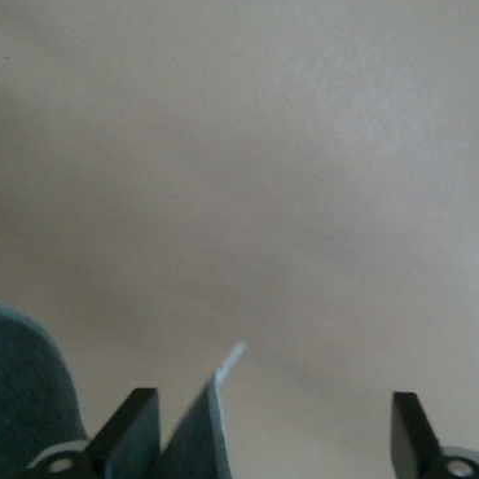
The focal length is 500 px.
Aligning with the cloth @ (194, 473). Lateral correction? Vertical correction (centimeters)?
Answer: 2.2 cm left; 0.3 cm down
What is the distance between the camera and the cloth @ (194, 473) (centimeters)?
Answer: 14.3 cm
